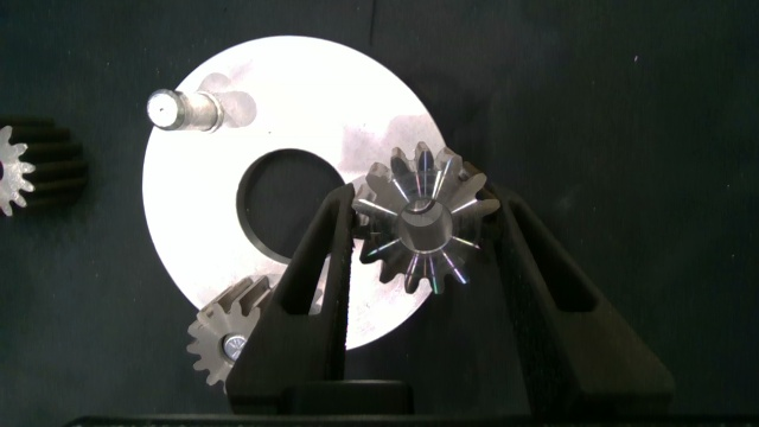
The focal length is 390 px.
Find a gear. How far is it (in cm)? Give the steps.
Pixel: (420, 209)
Endpoints: (396, 274), (449, 150)
Span in the image = sqrt((449 - 396)^2 + (274 - 150)^2) = 135 px
Actual span: about 3.8 cm
Distance from the camera = focal length * actual span / span in the image = 390 * 3.8 / 135 = 11.0 cm
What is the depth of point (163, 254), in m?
0.172
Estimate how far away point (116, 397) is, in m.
0.200
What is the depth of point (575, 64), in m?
0.147
